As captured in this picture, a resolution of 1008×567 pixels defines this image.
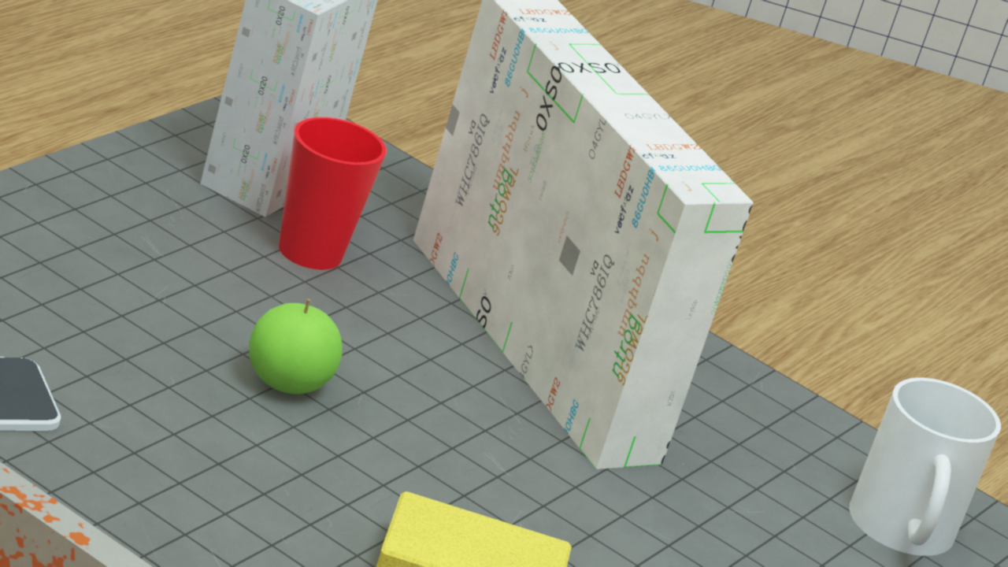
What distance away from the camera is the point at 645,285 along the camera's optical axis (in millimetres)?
1985

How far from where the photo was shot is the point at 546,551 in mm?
1885

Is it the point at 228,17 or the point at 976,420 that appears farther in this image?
the point at 228,17

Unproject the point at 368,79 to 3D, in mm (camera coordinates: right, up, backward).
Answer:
(-181, 273, -4023)

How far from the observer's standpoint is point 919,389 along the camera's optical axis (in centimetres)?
207.5

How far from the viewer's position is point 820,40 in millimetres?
4547

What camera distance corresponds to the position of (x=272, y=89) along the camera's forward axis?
85.89 inches

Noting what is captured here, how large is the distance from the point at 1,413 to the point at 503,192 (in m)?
0.42

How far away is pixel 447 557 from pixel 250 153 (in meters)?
0.47

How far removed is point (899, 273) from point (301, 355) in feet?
6.76

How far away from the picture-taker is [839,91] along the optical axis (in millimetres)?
4401

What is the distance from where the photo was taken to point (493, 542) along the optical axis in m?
1.88

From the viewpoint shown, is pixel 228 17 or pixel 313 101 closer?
pixel 313 101

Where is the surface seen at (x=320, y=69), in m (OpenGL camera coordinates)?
(-0.133, 0.155, -2.191)

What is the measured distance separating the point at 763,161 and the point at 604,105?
211.3 cm

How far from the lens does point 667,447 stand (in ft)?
6.77

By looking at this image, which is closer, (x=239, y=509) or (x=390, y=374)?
(x=239, y=509)

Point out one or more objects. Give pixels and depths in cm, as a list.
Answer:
- box (579, 228): 205.2 cm
